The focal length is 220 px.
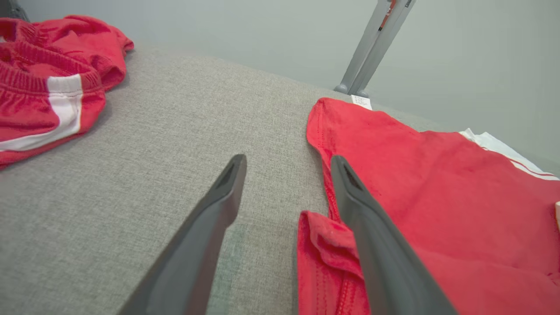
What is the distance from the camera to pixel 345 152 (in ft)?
0.678

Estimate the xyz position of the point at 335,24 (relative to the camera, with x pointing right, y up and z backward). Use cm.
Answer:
(13.7, 31.3, -52.3)

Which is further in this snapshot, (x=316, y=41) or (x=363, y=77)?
(x=363, y=77)

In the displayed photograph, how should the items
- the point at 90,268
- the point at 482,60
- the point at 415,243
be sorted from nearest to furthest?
the point at 90,268 < the point at 415,243 < the point at 482,60

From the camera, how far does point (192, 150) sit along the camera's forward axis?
18.5 centimetres

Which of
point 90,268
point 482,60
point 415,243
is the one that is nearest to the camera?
point 90,268

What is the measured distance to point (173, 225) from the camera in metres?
0.141

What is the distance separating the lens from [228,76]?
28.5 centimetres

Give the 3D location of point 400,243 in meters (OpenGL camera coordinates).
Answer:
(0.037, -0.028, -0.064)

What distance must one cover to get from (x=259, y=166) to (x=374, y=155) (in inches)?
4.62

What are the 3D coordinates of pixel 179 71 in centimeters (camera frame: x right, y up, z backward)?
(-12.6, 10.0, -26.6)

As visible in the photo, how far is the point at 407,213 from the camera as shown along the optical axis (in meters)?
0.183

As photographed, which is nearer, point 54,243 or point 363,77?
point 54,243

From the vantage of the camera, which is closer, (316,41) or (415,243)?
(415,243)

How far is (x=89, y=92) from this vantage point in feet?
0.568

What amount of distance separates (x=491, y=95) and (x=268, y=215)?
77.7 cm

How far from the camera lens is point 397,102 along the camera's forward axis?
0.647 m

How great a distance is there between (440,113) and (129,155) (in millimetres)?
795

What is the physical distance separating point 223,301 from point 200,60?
0.294 metres

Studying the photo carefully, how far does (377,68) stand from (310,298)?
0.613m

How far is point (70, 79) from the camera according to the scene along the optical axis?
0.158m

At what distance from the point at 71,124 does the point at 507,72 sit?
87.6cm

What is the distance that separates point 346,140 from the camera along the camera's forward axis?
0.217m
